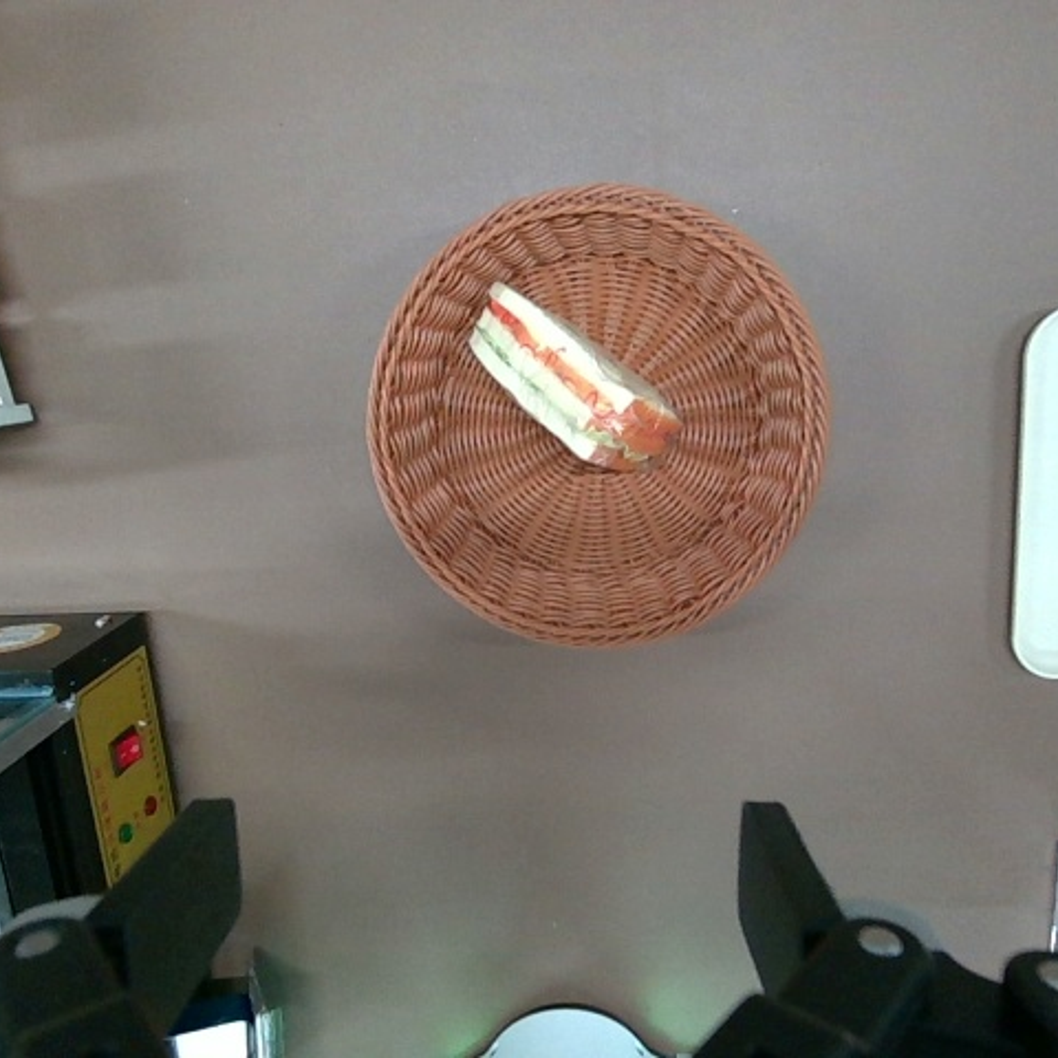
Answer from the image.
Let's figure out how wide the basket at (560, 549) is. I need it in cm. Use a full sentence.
The basket at (560, 549) has a width of 28.8cm.
